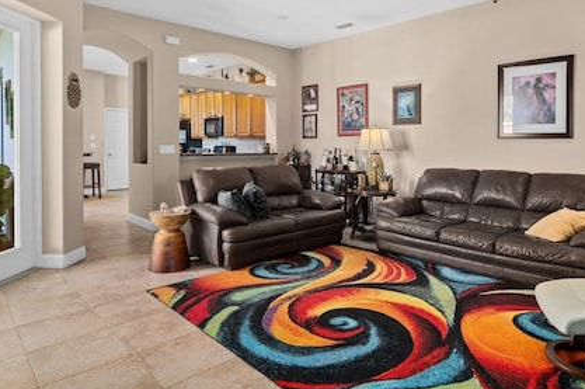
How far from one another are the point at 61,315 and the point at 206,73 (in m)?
6.65

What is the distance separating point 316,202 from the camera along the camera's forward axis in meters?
4.95

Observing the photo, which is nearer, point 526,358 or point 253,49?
point 526,358

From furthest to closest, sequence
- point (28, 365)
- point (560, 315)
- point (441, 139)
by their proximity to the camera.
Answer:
1. point (441, 139)
2. point (28, 365)
3. point (560, 315)

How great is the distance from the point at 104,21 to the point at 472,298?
16.5 ft

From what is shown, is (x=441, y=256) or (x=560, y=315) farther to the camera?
(x=441, y=256)

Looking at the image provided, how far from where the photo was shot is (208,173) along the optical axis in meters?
4.53

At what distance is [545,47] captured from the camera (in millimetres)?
3882

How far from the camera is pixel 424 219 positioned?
13.7 ft

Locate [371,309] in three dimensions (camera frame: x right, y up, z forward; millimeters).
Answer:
(579, -820, 2946)

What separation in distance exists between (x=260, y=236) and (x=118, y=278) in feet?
4.22

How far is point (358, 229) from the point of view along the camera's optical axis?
5.64m

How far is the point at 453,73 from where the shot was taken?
15.4 feet

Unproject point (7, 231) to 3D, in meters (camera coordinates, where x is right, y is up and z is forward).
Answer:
(-2.47, -0.30, 3.88)

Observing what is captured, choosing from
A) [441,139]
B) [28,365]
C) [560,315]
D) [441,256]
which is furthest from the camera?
[441,139]

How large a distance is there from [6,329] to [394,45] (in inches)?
196

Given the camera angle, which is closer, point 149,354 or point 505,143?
point 149,354

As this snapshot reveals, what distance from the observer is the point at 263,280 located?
367 centimetres

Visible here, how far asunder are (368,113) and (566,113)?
2.60 m

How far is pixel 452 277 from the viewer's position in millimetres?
3566

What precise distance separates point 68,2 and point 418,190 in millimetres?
4116

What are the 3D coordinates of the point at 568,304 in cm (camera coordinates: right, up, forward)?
(145, -57, 203)

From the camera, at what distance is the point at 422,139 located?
512cm
